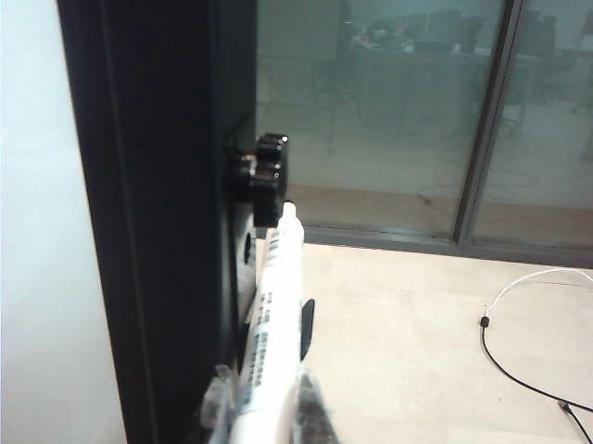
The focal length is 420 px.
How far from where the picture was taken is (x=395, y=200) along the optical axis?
77.17 inches

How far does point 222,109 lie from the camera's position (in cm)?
7.6

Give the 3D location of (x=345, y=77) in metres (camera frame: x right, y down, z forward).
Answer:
(0.177, -0.587, 1.723)

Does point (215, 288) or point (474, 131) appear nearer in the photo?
point (215, 288)

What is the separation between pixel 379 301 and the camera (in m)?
1.649

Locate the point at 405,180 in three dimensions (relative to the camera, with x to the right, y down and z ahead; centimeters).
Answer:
(47.1, -18.1, 191.5)

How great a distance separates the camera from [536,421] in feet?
3.860

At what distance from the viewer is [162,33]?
0.236 ft

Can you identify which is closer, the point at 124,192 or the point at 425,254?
the point at 124,192

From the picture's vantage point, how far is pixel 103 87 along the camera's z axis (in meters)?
0.081

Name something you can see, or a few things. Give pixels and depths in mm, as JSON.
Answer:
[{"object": "black knob", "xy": [264, 177], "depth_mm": 86}, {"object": "pen", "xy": [273, 315], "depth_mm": 110}]

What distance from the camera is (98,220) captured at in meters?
0.096

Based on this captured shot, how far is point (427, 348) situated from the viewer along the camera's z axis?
4.673 feet

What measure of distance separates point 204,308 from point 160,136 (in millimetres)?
39

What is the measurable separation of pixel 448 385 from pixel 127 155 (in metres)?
1.382

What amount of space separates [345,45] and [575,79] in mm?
915

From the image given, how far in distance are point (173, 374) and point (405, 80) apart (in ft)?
5.833

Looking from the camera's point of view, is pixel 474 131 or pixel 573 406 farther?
pixel 474 131
